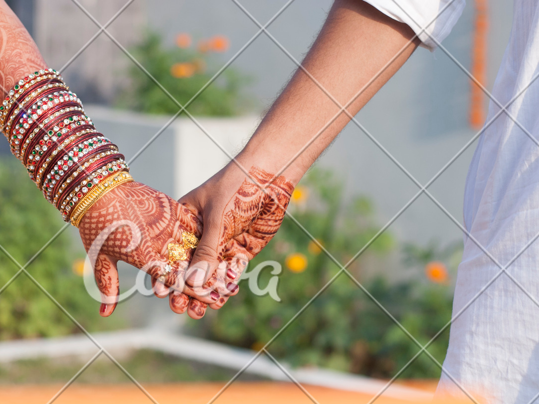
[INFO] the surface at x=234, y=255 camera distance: 981 mm
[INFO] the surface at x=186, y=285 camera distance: 939 mm
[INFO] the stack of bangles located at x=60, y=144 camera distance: 882 mm
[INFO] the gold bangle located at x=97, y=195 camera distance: 890 mm
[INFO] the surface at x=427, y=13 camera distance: 809 mm
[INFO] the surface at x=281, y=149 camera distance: 915 mm
